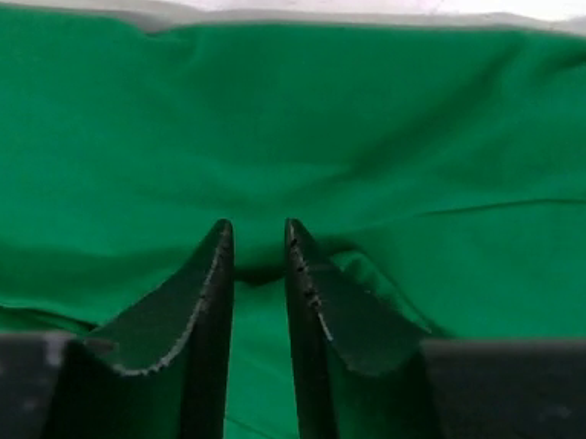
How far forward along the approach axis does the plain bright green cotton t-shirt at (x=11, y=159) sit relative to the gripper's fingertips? Roughly 3.9 centimetres ahead of the tips.
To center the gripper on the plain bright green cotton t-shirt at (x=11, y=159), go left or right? Confirmed: left.
